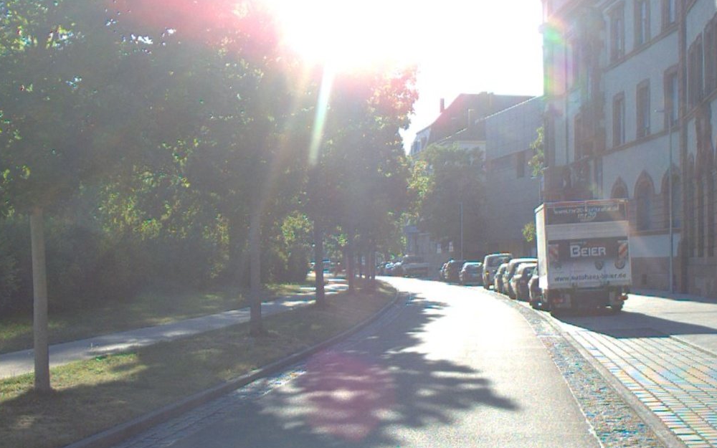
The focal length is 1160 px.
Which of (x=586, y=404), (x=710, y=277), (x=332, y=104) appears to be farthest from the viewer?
(x=710, y=277)

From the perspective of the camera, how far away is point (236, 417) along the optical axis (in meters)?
12.1

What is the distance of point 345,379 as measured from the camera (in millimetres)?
15621

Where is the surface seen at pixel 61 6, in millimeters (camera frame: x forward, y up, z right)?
(11626, 2067, -2968)

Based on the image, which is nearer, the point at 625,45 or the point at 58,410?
the point at 58,410

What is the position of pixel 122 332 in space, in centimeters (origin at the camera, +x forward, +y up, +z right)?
(2493, -223, -509)

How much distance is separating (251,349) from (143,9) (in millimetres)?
10470

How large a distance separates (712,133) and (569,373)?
86.5 feet

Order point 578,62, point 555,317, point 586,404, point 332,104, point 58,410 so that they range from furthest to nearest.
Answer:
point 578,62, point 555,317, point 332,104, point 586,404, point 58,410

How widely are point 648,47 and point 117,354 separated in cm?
3961

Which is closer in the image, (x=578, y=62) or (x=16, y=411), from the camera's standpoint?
(x=16, y=411)

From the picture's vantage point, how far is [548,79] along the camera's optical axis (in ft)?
231

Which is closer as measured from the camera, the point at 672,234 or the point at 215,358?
the point at 215,358

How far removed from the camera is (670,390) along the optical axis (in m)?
13.4

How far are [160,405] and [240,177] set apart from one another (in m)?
11.0

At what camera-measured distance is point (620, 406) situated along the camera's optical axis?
12370 mm

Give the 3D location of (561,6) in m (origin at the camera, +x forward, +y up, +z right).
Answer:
(70.01, 12.47, 12.20)

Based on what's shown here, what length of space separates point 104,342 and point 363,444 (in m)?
12.7

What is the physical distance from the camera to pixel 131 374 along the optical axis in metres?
15.4

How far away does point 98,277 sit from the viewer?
31.6 meters

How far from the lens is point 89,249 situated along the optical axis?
103 feet

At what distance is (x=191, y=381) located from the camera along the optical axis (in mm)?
14926

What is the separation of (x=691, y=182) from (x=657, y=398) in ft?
114
